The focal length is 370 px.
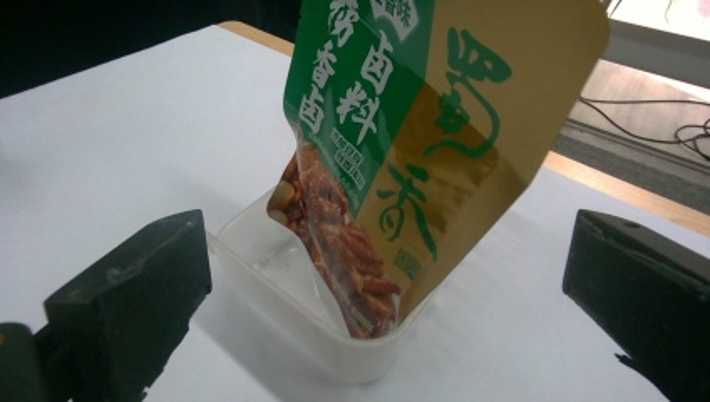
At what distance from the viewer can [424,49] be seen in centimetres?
13.2

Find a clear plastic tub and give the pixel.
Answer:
(335, 344)

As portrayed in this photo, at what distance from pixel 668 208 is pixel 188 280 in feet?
1.505

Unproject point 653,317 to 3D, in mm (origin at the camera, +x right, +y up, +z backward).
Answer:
(55, -21, -66)

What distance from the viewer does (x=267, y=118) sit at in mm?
431

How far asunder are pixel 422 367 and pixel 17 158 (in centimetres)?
44.2

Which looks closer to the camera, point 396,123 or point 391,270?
point 396,123

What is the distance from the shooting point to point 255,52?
1.779 ft

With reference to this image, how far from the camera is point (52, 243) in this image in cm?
30.2

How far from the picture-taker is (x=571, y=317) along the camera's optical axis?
0.881ft

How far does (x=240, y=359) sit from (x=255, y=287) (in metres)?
0.067

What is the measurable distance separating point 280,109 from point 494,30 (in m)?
0.373

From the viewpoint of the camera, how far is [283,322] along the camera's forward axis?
231 millimetres

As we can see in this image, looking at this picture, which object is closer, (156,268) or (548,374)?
(156,268)

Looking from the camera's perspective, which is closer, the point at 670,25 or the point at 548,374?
the point at 548,374

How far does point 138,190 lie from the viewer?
347mm

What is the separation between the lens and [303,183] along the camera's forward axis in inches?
9.62

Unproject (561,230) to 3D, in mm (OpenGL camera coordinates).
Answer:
(186, -27, -325)
